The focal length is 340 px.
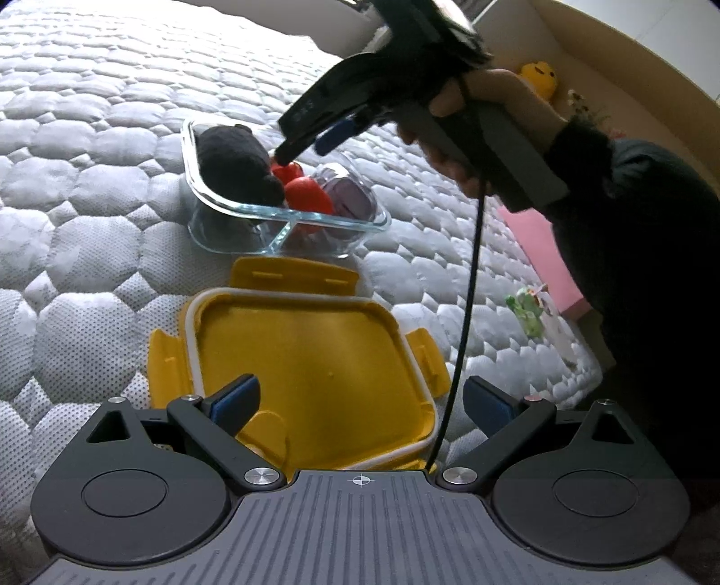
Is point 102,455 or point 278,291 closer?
point 102,455

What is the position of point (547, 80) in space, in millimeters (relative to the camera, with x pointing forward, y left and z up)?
(1254, -957, 1097)

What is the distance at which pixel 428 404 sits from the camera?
0.265 m

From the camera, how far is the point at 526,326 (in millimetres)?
484

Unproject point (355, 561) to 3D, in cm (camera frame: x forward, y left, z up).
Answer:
(3.9, 0.1, -4.1)

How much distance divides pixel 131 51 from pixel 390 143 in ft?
1.846

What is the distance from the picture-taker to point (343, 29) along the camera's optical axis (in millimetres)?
1663

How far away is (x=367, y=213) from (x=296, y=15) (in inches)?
81.22

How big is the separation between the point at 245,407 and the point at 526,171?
0.632ft

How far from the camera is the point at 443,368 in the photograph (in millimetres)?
288

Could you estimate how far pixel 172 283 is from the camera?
7.92 inches

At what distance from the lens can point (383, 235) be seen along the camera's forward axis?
0.402 m

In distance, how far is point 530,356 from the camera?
0.441 m

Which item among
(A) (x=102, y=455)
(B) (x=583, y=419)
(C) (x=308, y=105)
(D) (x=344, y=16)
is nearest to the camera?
(A) (x=102, y=455)

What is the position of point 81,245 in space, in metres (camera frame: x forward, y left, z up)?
(0.170, 0.190, 0.034)

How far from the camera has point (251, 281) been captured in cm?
23.0

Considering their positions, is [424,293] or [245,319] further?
[424,293]

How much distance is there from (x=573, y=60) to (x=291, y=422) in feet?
6.630

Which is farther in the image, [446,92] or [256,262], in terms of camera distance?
[256,262]

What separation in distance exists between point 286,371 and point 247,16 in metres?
2.166

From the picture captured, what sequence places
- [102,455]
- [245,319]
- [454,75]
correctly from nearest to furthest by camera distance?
[102,455], [454,75], [245,319]

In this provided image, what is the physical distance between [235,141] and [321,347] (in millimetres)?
174

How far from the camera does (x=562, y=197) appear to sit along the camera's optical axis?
0.563ft
